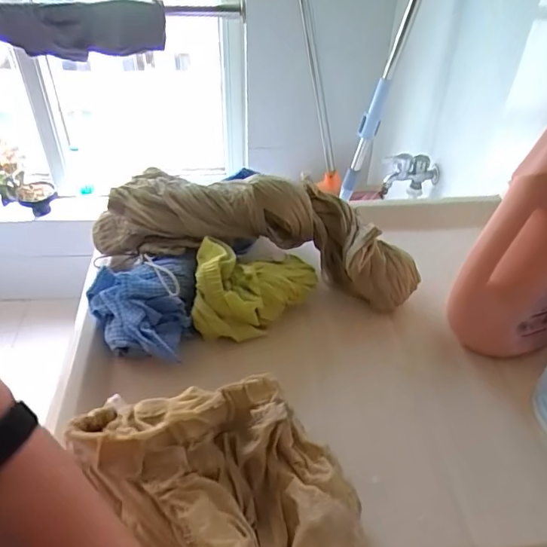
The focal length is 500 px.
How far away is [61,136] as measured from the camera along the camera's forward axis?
5.006 ft

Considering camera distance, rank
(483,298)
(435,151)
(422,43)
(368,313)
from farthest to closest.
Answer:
1. (435,151)
2. (422,43)
3. (368,313)
4. (483,298)

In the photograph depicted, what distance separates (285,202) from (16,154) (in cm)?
125.5

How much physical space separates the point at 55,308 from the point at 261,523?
173.3 cm

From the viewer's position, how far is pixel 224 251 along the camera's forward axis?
50.1 cm

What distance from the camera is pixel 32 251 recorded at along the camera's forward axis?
1706 millimetres

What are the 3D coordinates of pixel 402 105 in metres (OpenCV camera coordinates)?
(0.283, -0.367, 1.086)

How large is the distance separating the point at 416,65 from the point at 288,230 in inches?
26.66

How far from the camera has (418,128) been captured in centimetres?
114.3

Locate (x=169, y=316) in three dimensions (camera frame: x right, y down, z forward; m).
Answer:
(-0.105, 0.043, 0.500)

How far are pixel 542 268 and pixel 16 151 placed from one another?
4.940ft

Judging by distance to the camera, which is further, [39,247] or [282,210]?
[39,247]

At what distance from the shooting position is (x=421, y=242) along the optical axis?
650 millimetres

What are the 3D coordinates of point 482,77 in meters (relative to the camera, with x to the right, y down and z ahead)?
(0.472, -0.443, 1.118)

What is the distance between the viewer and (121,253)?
57.3cm

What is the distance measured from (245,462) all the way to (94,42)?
118.6 cm

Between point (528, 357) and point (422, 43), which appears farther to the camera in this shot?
point (422, 43)

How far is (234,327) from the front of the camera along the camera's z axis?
506 millimetres

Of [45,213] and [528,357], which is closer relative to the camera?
[528,357]

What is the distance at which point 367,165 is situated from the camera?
116.2 centimetres

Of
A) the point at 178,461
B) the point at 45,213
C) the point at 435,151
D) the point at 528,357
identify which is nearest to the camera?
the point at 178,461

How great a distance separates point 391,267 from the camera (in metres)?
0.536

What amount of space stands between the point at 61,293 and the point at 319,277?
1533 millimetres
